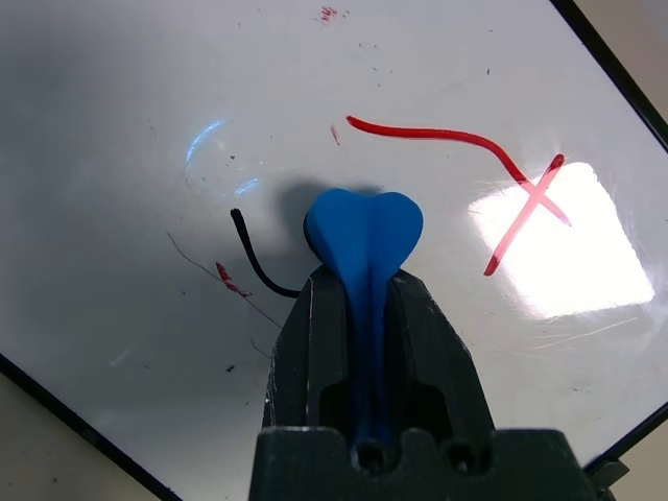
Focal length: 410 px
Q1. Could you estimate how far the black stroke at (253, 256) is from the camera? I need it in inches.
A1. 5.2 in

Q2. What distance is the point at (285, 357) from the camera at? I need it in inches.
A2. 3.4 in

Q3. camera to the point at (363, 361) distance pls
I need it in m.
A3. 0.101 m

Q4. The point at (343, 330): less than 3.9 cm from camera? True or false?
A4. False

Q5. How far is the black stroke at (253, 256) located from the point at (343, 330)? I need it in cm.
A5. 5.2 cm

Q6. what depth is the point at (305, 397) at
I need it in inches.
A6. 3.0 in

